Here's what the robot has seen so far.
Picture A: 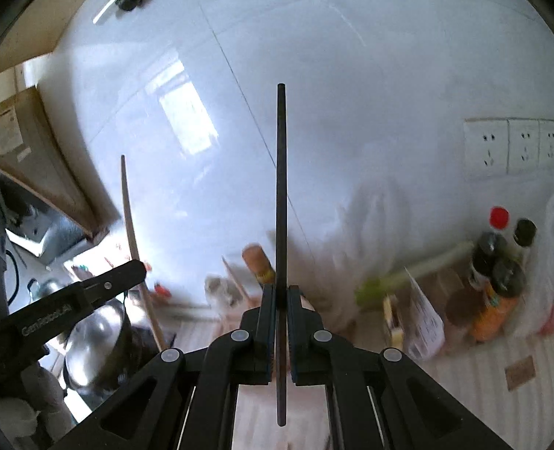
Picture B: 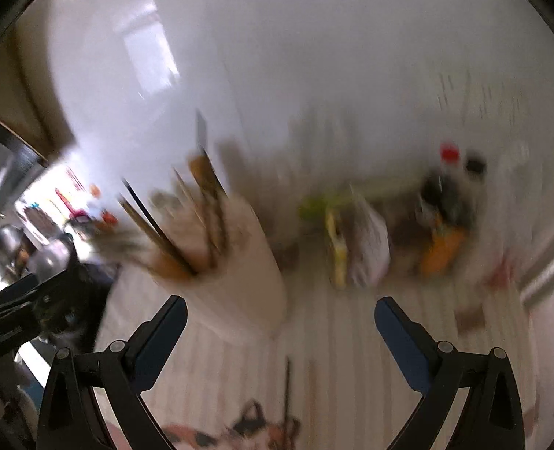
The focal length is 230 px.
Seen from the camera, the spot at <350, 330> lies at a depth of 30.9 cm.
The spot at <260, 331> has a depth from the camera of 29.4 cm.
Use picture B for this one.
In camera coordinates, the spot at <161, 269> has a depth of 21.8 cm.
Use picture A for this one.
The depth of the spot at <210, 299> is 37.7 cm.
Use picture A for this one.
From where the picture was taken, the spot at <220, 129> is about 26.2 cm away.
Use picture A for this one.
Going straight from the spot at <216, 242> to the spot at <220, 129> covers 19.9 cm.
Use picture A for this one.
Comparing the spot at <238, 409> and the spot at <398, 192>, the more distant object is the spot at <238, 409>.
